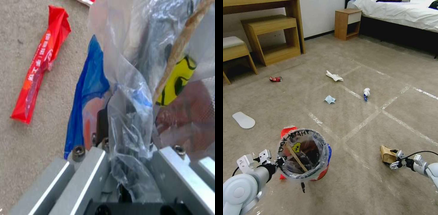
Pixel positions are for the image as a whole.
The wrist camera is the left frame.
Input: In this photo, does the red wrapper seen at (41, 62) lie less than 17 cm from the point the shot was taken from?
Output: No
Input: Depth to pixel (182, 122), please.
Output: 21.0 cm
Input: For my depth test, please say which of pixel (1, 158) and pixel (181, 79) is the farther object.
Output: Pixel (1, 158)
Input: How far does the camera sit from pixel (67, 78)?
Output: 40.5 cm
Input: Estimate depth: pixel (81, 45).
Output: 43.8 cm
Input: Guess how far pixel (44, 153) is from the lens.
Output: 35.4 cm
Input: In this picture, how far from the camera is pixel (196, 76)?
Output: 19.3 cm
